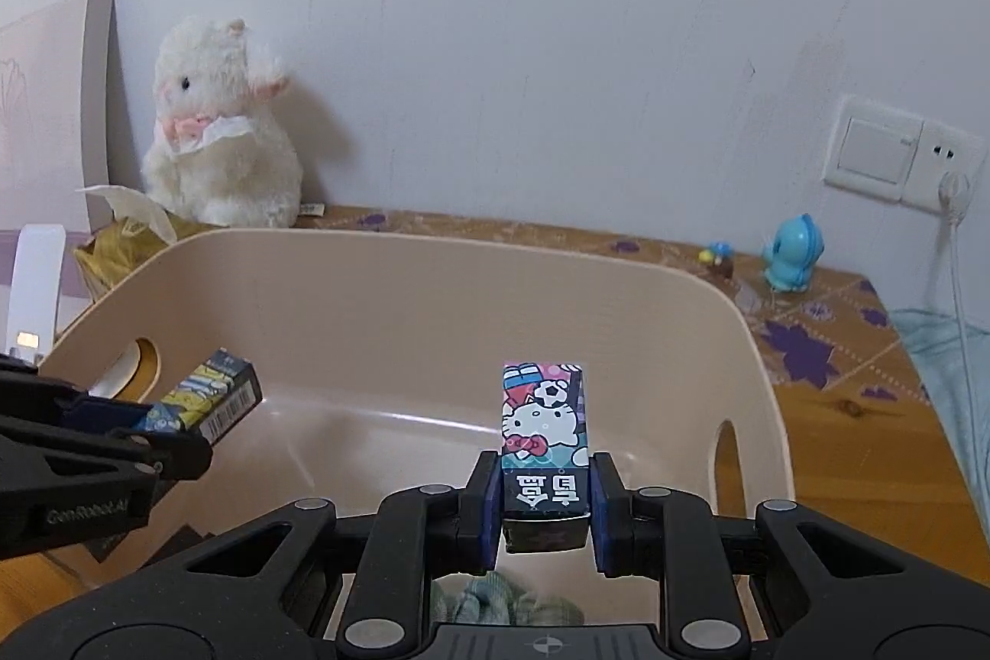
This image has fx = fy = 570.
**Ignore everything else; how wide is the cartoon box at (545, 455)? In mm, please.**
21 mm

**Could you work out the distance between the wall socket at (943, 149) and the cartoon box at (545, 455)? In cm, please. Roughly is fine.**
53 cm

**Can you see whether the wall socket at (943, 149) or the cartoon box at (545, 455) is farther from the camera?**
The wall socket

